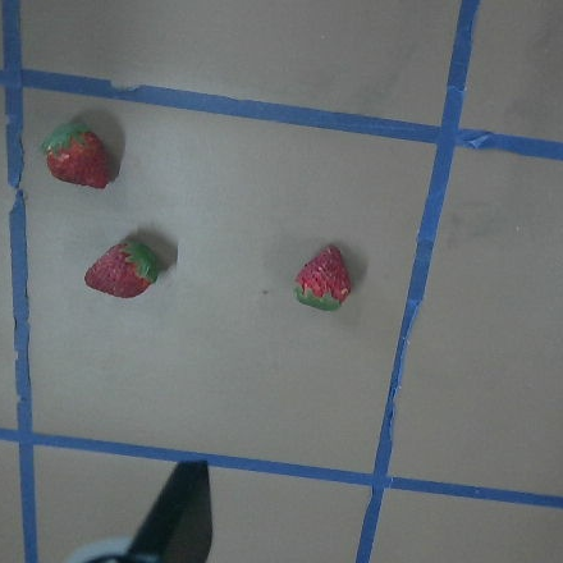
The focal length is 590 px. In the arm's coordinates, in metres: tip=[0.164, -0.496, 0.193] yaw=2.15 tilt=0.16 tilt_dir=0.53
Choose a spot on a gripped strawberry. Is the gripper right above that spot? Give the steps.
Gripped strawberry: pixel (74, 150)
Where the gripper would land: (367, 264)
Gap right in the image ≈ -0.152 m
Gap up in the image ≈ 0.074 m
Image right, in the arm's axes = (cos(yaw), sin(yaw)) = (cos(2.15), sin(2.15)) = (-0.547, 0.837)
Image up, in the arm's axes = (-sin(yaw), cos(yaw)) = (-0.837, -0.547)
Move = gap right × image right + gap up × image up = -0.152 × (-0.547, 0.837) + 0.074 × (-0.837, -0.547) = (0.021, -0.168) m
Target = tip + move = (0.164, -0.496) + (0.021, -0.168) = (0.185, -0.664) m
Length of the move = √(0.021² + (-0.168)²) = 0.169 m
Lined up (within 0.02 m)? 0.169 ≥ 0.02, so no
